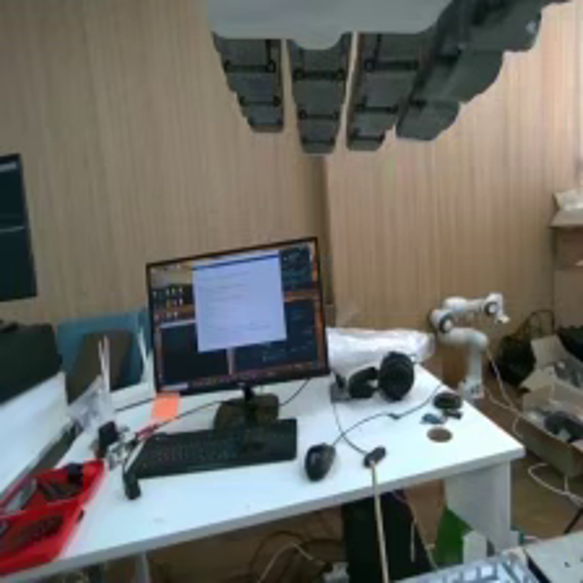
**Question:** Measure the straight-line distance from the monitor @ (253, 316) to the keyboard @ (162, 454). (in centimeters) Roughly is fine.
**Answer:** Estimated: 38cm.

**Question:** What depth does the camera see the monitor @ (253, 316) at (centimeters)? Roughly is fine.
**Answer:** It's about 108cm away.

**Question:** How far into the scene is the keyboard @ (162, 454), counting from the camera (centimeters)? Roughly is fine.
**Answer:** Its depth is about 94cm.

